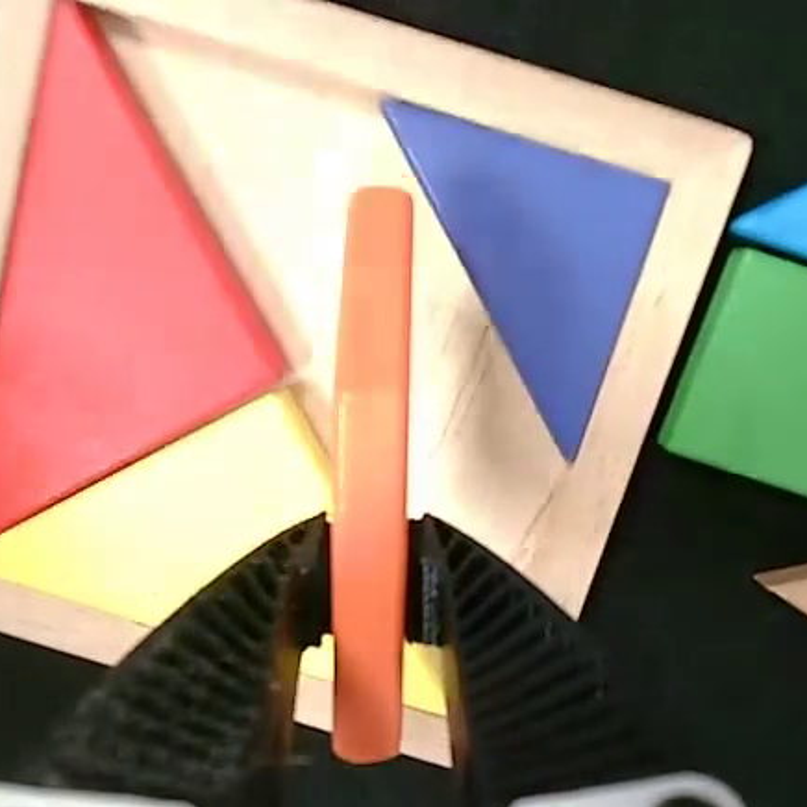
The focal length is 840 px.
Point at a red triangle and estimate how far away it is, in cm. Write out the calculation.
Location: (99, 297)
Opposite edges: (2, 272), (263, 320)
Apparent size = √((263 − 2)² + (320 − 272)²) = 265 px
True size ≈ 4.6 cm
Depth = focal length × true size / apparent size = 840 × 4.6 / 265 = 14.6 cm
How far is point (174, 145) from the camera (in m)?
0.147
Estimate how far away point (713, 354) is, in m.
0.145
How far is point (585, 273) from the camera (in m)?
0.142
